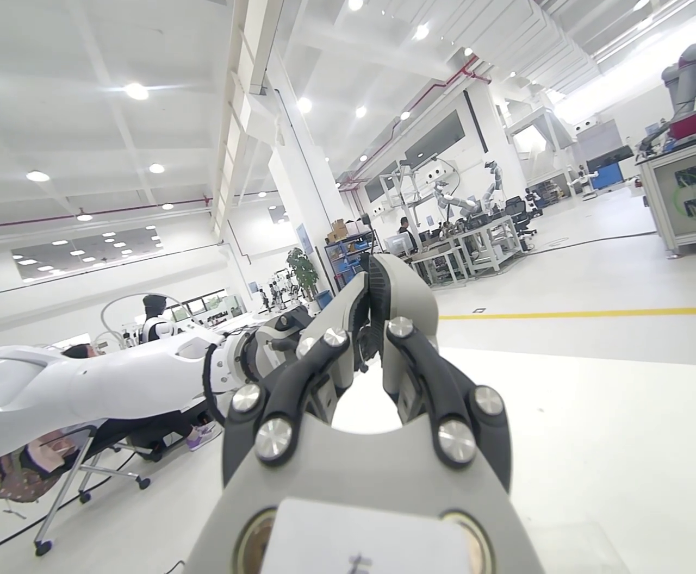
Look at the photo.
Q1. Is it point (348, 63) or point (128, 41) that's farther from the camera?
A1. point (348, 63)

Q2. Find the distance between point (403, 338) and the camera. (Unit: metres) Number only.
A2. 0.08

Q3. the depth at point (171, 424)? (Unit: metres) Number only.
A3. 2.10

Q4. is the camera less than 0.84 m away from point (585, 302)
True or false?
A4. false

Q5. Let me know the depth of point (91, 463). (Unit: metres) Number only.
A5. 2.09

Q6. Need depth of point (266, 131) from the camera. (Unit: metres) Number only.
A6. 4.59

